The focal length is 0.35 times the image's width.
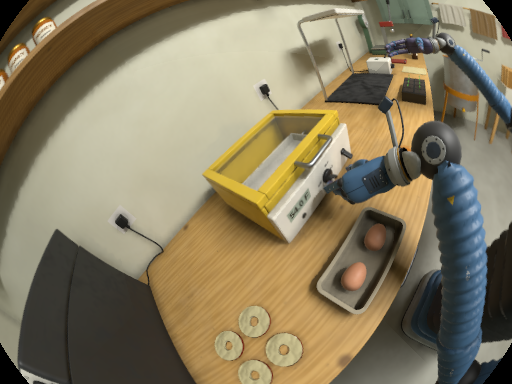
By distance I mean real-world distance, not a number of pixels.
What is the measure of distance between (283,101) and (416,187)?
0.68 metres

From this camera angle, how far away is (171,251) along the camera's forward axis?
57.4cm

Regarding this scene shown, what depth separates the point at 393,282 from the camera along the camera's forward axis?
23.5cm

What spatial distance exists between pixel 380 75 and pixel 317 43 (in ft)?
1.45

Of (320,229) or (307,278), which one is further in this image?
(320,229)

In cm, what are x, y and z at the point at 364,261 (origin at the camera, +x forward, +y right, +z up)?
(29.0, 21.4, -13.7)

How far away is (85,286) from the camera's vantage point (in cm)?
23.7

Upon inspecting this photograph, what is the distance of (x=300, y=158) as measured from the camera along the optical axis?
1.198 ft

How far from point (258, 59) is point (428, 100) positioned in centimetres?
79.9

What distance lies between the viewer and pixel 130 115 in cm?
41.4

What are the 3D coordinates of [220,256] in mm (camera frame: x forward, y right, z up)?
(469, -99, -179)

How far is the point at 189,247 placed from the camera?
54.7 centimetres

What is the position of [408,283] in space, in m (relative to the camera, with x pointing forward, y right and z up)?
(0.742, 0.975, -0.585)

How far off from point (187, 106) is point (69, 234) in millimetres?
607

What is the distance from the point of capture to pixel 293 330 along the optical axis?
0.874 ft

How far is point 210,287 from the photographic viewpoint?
1.353 feet

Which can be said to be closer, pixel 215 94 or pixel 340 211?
pixel 340 211

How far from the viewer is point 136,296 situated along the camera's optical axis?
38.7 centimetres

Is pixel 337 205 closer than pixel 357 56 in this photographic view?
Yes

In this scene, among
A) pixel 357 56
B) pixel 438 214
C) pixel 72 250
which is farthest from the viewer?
pixel 357 56

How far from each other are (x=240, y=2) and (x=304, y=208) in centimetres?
86.8

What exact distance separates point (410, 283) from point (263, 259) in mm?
1108

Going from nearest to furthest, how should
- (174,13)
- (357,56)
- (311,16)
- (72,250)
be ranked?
(72,250)
(174,13)
(311,16)
(357,56)
